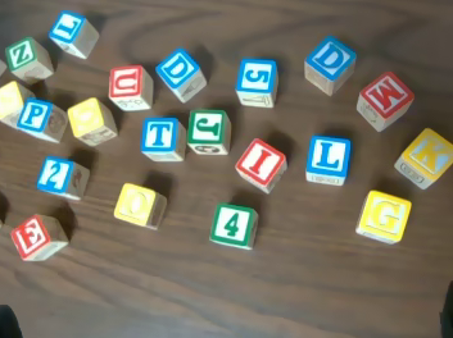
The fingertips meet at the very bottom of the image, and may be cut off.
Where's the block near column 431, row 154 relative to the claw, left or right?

right

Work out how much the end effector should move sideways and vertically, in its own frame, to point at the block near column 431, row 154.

right by 0.154 m, down by 0.039 m

